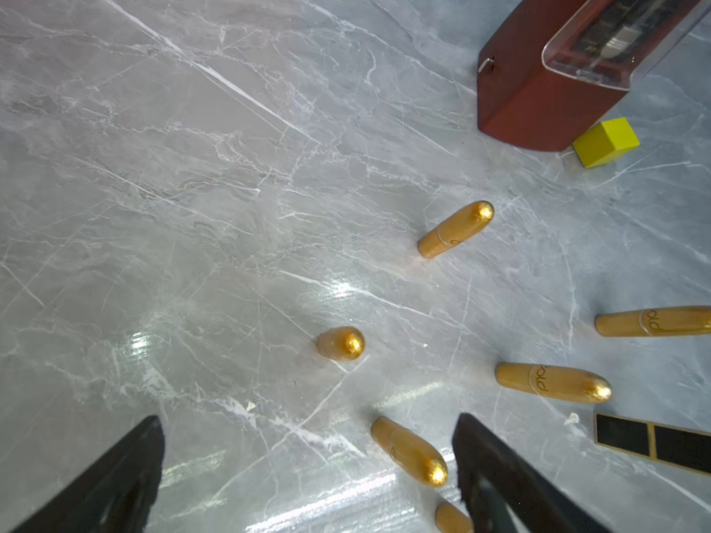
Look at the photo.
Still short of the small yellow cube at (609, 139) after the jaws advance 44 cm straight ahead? No.
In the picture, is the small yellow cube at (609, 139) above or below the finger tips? Above.
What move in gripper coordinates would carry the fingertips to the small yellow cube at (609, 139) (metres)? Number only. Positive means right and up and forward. +0.272, +0.057, +0.227
